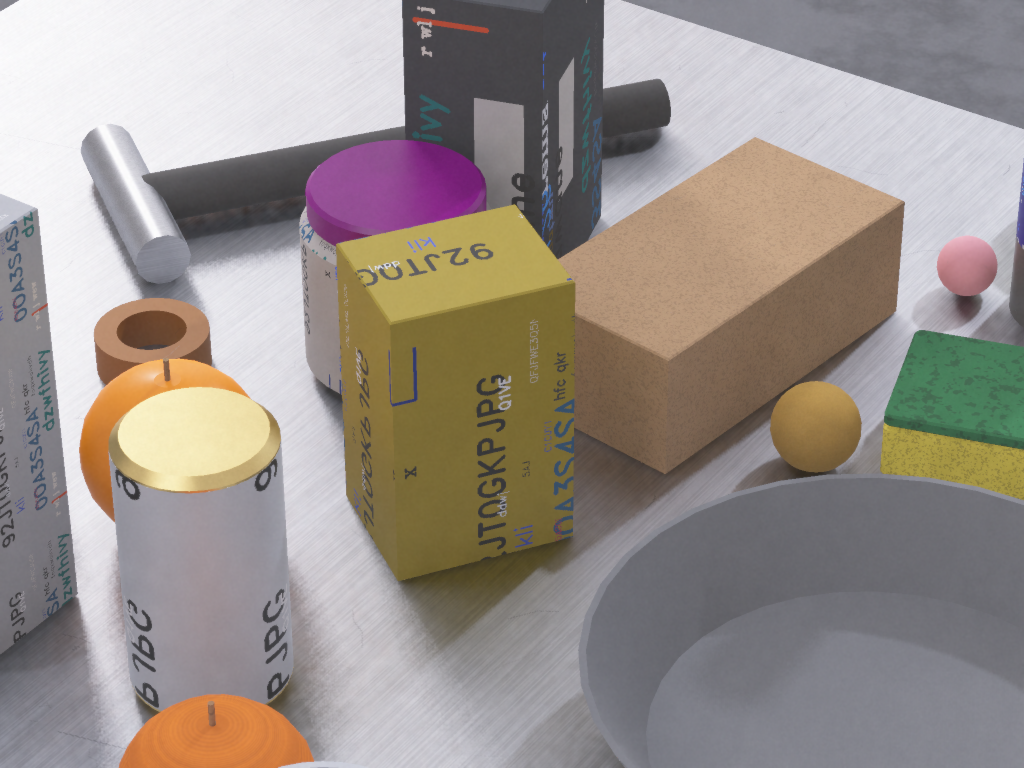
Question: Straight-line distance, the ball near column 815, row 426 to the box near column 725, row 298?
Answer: roughly 0.07 meters

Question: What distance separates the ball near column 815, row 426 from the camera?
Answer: roughly 1.39 meters

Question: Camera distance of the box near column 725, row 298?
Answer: roughly 1.41 meters

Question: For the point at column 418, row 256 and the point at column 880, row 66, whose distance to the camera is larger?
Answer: the point at column 880, row 66

